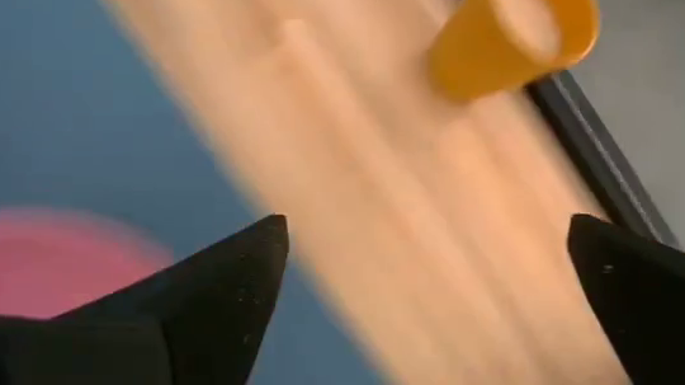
Question: Would the tool's pointing direction hit within 0.027 meters of the cup at (486, 60)?
Answer: No.

Question: My hand camera: how far up or down to the pink bowl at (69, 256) from my aim? Give it in m. Reply in plain English.
Answer: 0.035 meters down relative to the gripper axis.

Question: Checking alignment with the pink bowl: does the arm go left or right? Reply in plain English.
Answer: Left, judging by the image.

Question: Along the approach vector, what's the offset from the TCP to the pink bowl? Give it in m. Reply in plain English.
Answer: 0.039 meters ahead.

